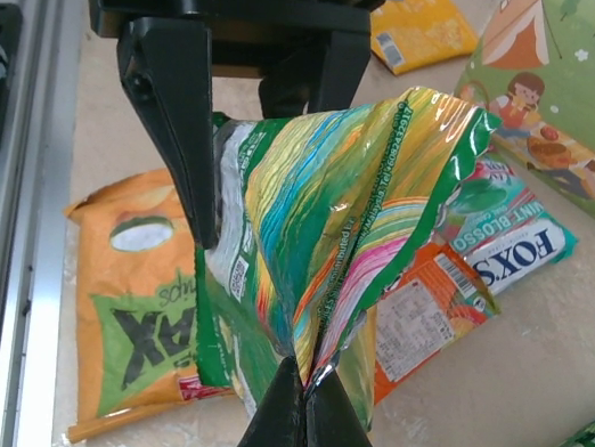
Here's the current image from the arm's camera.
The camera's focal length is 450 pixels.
Prompt: Identify the one closer to the camera: the red-orange packet at pixel column 429, row 311 or point column 299, row 307.
Response: Point column 299, row 307

Prompt: depth from camera for point column 42, row 171
No need to be exact. Say it as you would aloud.
Response: Three hundred seventy-one millimetres

Prompt: What is the distance between the camera and the white-and-green packet at pixel column 508, row 243? No need to be exact. Say it as you would aloud.
Response: Three hundred forty-eight millimetres

Prompt: How far do you reckon the red-orange packet at pixel column 429, row 311 is from point column 497, row 284? No need to be exact. Say it as you would aloud.
Response: Seventy millimetres

